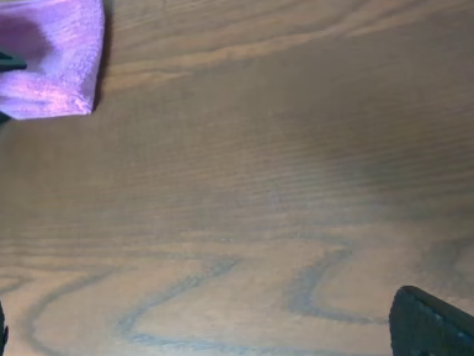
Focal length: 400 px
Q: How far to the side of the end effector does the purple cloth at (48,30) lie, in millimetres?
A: Left: 161 millimetres
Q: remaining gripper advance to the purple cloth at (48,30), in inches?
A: 15.5 inches
